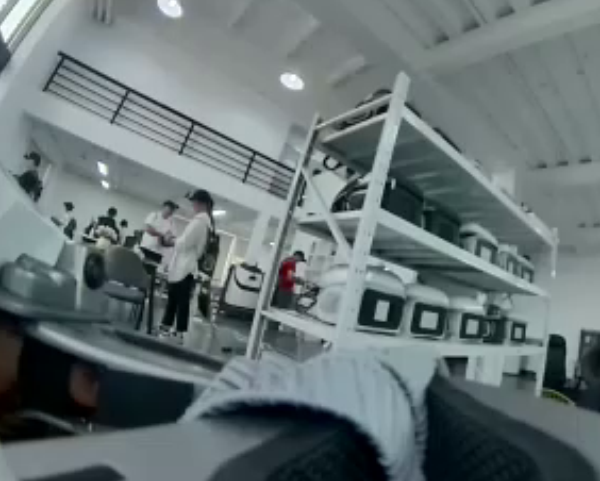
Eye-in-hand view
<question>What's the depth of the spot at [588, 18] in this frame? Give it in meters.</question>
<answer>0.935 meters</answer>
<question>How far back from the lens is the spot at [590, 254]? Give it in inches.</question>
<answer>164.3 inches</answer>
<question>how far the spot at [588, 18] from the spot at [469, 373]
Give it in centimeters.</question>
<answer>275.5 centimeters</answer>
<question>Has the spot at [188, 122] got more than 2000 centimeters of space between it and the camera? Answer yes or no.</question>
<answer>no</answer>
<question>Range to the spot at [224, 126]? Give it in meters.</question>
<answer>6.730 meters</answer>
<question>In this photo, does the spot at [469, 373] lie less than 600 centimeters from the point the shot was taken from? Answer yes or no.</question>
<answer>yes</answer>
